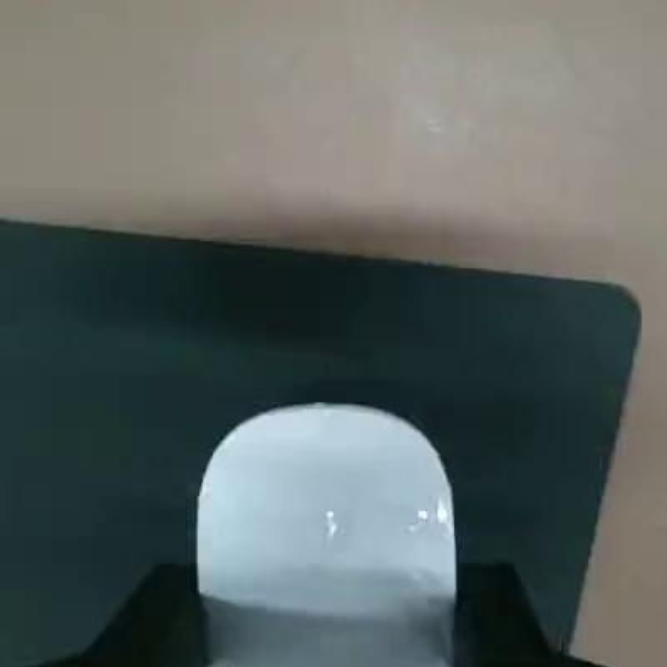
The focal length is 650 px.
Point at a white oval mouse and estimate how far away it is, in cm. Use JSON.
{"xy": [327, 538], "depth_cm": 13.1}
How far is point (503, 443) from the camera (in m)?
0.194
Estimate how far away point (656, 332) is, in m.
0.186
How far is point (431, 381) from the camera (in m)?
0.189
